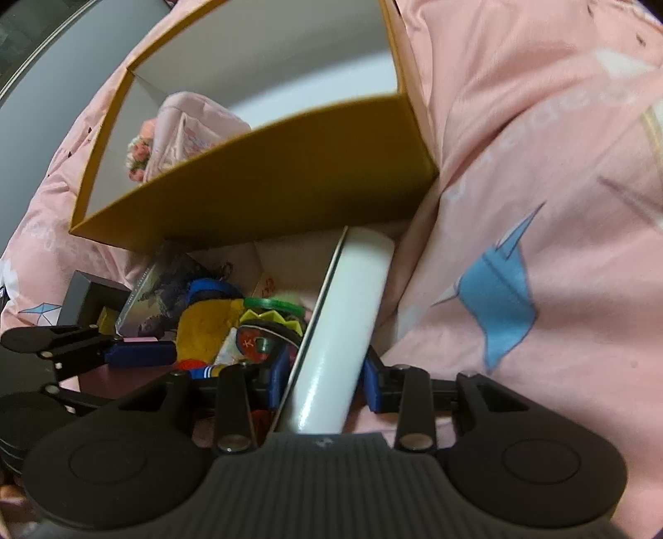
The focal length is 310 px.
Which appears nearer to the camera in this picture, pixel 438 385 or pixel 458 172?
pixel 438 385

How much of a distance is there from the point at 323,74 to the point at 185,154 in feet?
0.50

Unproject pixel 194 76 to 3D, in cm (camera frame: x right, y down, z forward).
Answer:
(-15.6, -24.0, 28.6)

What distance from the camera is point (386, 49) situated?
0.23m

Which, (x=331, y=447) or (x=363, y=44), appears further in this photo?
(x=363, y=44)

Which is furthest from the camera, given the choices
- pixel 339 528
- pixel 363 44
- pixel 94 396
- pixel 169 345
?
pixel 363 44

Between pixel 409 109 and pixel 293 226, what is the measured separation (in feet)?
0.41

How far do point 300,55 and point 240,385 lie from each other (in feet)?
1.08

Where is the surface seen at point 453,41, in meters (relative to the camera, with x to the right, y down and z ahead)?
(0.099, -0.185, 0.172)

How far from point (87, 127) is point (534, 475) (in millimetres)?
764

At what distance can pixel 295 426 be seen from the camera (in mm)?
107

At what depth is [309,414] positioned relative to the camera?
0.354 ft

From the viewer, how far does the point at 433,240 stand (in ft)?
0.48

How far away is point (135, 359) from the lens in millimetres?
179

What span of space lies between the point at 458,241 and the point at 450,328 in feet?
0.12

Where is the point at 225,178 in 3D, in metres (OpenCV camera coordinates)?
(-0.050, -0.050, 0.142)

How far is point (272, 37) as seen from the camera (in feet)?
0.80

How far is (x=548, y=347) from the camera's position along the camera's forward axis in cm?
7.7

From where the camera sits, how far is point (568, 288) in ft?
0.24

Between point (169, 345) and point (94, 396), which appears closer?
point (94, 396)

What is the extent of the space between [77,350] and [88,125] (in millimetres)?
588

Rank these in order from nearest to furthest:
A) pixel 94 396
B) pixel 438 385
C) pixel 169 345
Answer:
pixel 438 385
pixel 94 396
pixel 169 345

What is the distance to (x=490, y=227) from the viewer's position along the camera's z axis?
0.350 feet
